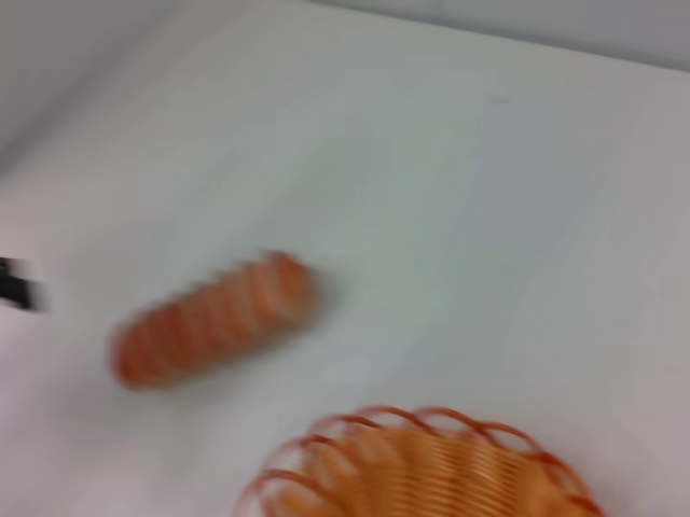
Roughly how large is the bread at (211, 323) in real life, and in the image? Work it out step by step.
Physical size ~ 14.2 cm
Opposite edges: (113, 370), (313, 276)
Size in pixels = sqrt((313 - 113)**2 + (370 - 276)**2) = 221 px
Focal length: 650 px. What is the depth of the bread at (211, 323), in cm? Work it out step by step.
Depth = focal length * physical size / size in pixels = 650 * 14.2 / 221 = 41.8 cm
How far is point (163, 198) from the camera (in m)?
0.573
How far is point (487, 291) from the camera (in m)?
0.385
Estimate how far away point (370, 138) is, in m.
0.504
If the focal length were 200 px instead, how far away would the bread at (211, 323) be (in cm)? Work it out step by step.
Depth = focal length * physical size / size in pixels = 200 * 14.2 / 221 = 12.9 cm
